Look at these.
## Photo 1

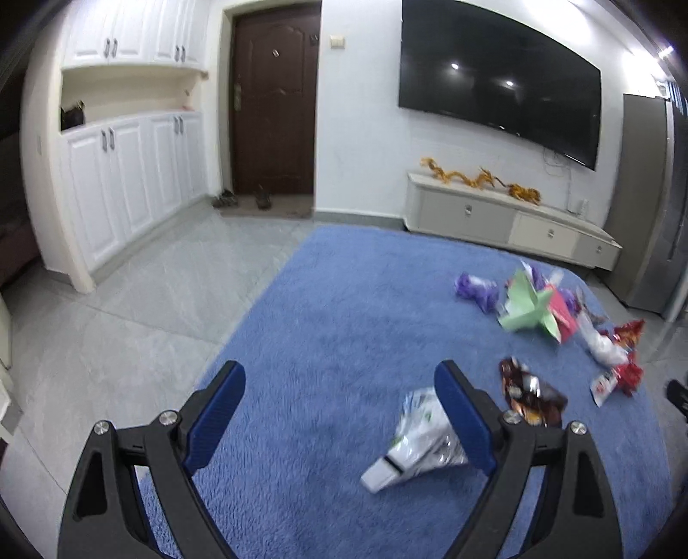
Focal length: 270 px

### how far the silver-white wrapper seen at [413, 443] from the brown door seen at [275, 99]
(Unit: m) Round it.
2.5 meters

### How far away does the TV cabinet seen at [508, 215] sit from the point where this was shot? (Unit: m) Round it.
1.3 meters

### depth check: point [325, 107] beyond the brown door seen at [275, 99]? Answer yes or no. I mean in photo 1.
no

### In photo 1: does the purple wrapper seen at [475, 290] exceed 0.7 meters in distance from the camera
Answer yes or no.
no

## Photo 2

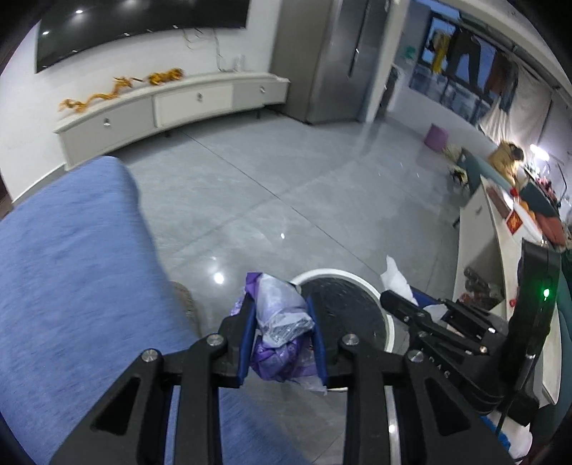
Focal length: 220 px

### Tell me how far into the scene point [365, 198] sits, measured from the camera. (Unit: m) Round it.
1.2 meters

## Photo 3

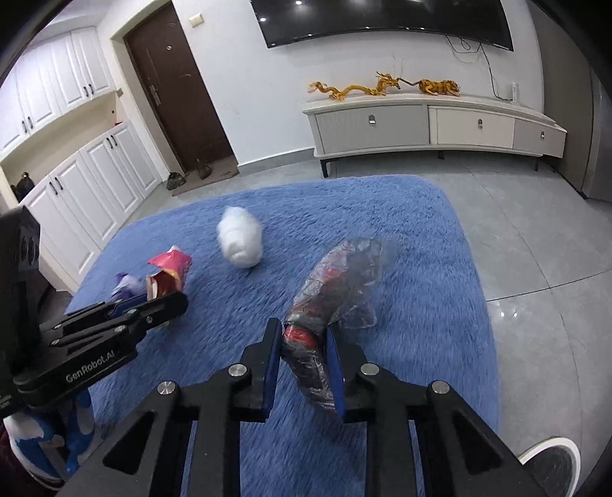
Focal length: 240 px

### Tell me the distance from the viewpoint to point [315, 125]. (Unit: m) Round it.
1.0 meters

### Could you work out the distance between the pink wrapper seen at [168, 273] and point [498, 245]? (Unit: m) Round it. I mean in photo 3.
1.0 meters

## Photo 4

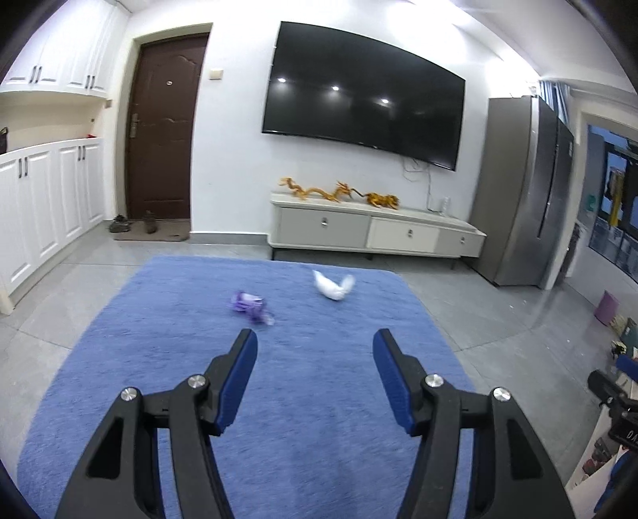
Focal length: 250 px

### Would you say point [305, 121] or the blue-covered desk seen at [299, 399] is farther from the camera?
point [305, 121]

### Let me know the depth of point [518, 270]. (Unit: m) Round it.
1.7 meters

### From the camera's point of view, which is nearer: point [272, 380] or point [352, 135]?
point [272, 380]

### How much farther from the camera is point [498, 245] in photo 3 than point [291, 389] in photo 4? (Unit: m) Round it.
0.4 meters

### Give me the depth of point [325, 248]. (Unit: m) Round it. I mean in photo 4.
1.6 meters

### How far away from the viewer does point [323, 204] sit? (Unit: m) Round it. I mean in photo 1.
1.7 meters

